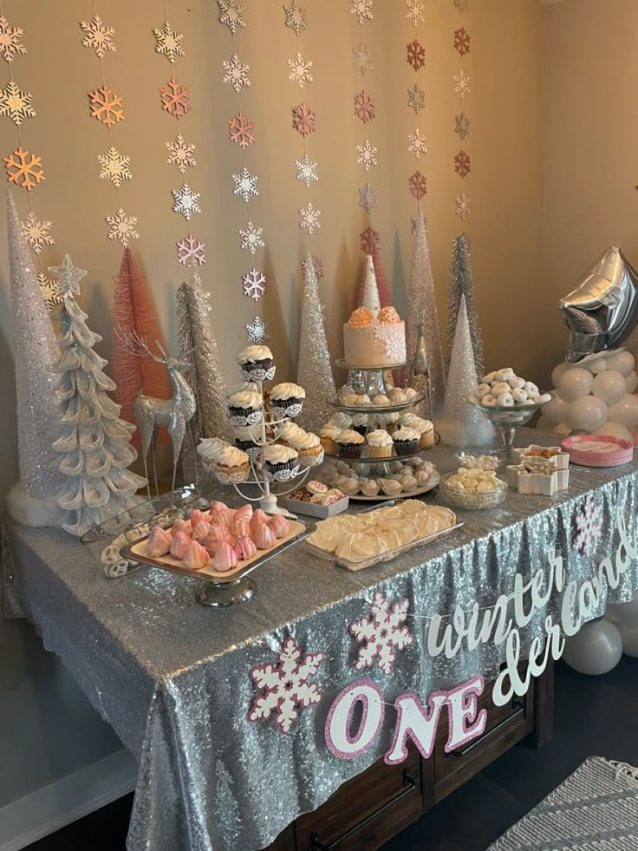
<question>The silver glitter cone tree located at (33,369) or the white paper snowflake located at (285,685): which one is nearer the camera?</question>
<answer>The white paper snowflake</answer>
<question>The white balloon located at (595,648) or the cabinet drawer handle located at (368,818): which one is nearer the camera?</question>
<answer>The cabinet drawer handle</answer>
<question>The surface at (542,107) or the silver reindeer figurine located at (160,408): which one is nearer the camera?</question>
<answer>The silver reindeer figurine located at (160,408)</answer>
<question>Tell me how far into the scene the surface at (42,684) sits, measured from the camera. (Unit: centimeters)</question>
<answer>189.3 centimeters</answer>
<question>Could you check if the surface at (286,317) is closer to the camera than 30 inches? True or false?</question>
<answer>False</answer>
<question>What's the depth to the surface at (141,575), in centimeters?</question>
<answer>152.3 centimeters</answer>
